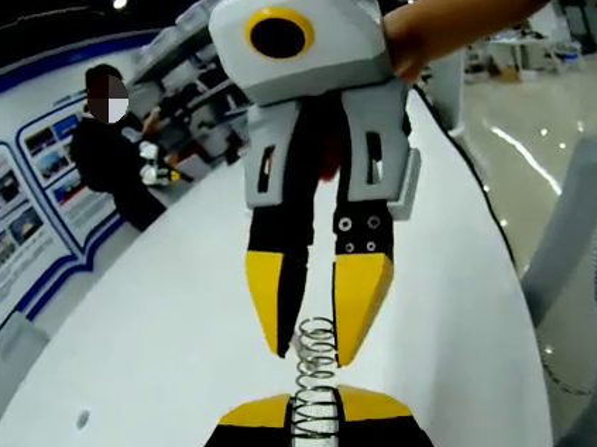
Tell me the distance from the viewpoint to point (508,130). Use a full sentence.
Measured from the camera, point (508,130) is 231.0 cm away.

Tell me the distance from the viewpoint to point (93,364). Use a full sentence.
Measured from the camera, point (93,364) is 45.1 cm away.

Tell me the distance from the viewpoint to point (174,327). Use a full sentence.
Measured from the camera, point (174,327) is 44.5 cm away.

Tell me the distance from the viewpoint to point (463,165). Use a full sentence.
Measured from the camera, point (463,165) is 49.1 cm away.

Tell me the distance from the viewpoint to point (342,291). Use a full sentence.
Measured from the camera, point (342,291) is 11.4 cm away.

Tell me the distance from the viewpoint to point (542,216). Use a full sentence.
Measured from the camera, point (542,216) is 128.3 cm away.

